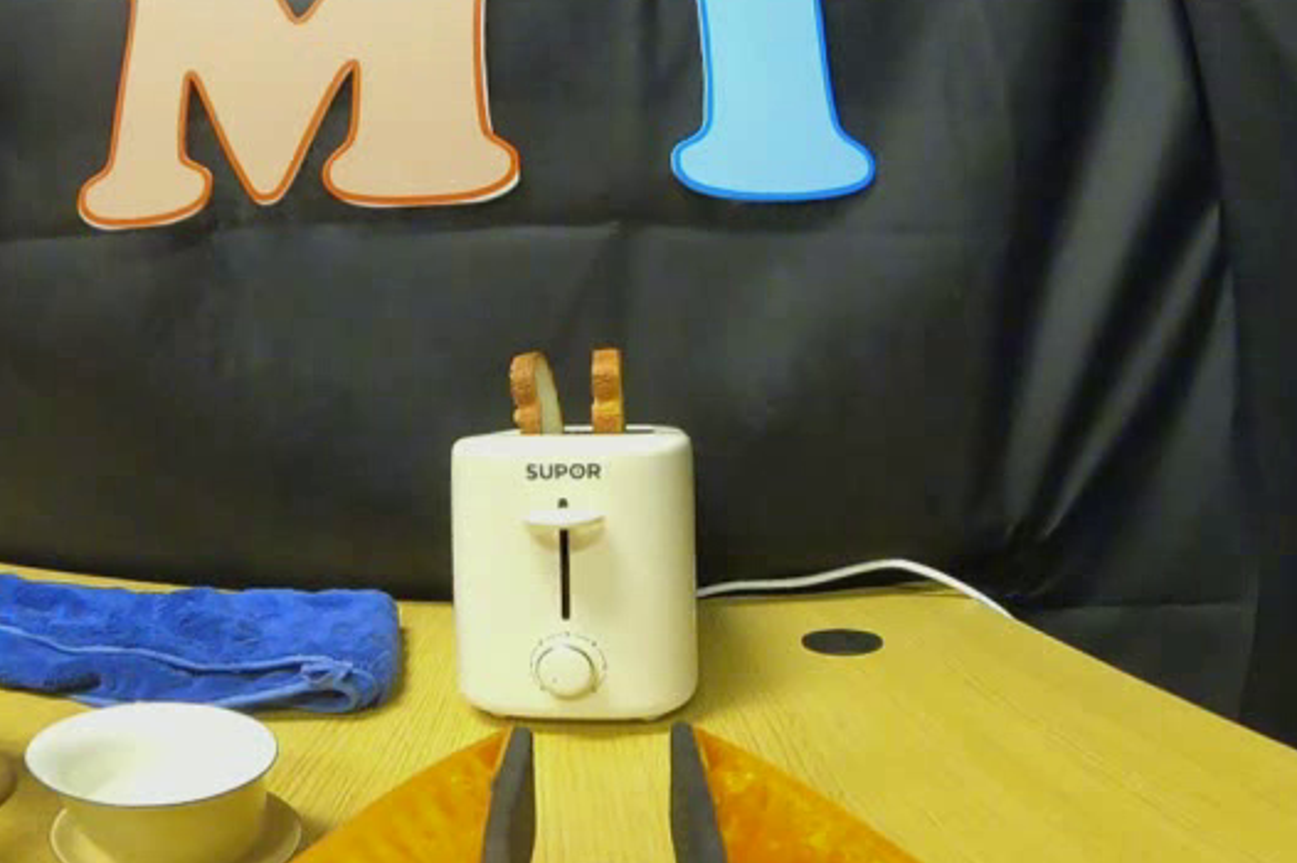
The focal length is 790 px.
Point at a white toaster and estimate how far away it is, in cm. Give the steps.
Pixel: (570, 496)
Edge pixels: (452, 576), (694, 570)
Size in pixels = sqrt((694 - 452)^2 + (576 - 570)^2) = 242 px
Real size: about 12.7 cm
Depth = focal length * real size / size in pixels = 790 * 12.7 / 242 = 41.5 cm
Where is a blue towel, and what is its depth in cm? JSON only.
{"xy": [109, 644], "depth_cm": 40.1}
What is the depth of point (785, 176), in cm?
61.5
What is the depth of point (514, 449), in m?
0.393
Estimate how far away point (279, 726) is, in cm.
37.1
